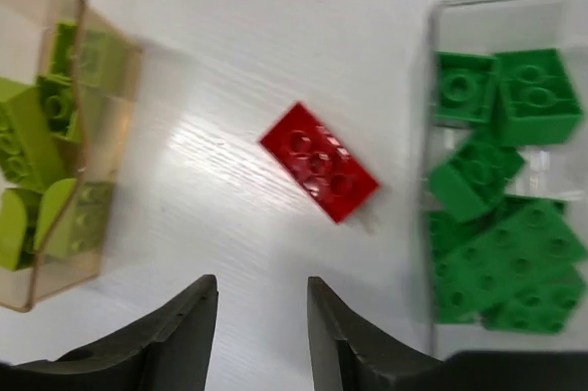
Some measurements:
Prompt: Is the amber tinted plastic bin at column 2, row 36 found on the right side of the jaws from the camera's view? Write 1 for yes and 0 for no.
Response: 0

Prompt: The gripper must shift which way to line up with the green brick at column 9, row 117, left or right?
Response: Left.

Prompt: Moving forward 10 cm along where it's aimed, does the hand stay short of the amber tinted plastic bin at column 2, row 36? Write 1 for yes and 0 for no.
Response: 1

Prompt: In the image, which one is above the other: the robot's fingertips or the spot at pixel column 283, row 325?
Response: In the image, the robot's fingertips are above the spot at pixel column 283, row 325.

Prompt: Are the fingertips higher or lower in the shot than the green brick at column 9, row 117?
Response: The fingertips are lower in the shot.

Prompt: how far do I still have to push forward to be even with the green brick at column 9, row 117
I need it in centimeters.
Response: 10.2 cm along the approach axis.

